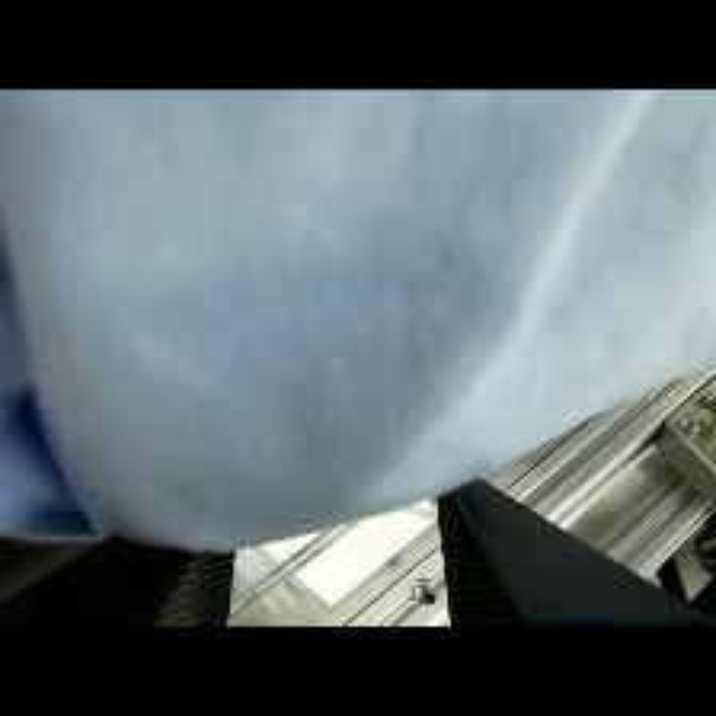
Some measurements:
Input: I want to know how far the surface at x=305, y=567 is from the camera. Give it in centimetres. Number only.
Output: 23.0
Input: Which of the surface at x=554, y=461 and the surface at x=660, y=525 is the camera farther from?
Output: surface at x=660, y=525
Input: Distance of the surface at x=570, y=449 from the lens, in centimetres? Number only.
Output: 30.8
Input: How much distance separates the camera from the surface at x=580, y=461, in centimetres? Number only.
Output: 30.8
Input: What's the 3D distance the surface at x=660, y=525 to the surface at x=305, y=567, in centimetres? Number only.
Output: 27.2
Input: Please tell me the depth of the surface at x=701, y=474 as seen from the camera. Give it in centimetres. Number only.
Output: 30.4
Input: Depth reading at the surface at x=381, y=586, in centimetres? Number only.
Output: 26.5
